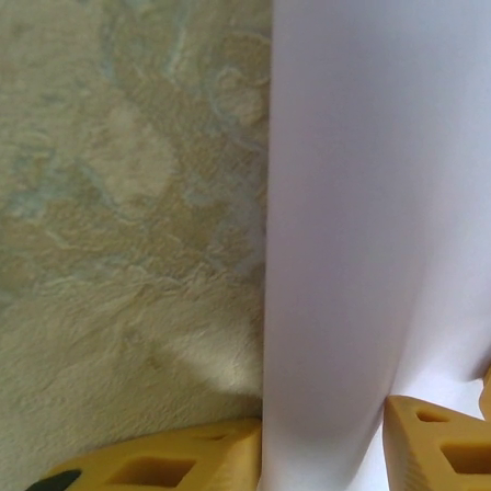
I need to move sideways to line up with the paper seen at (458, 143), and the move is 0.9 in to the right.
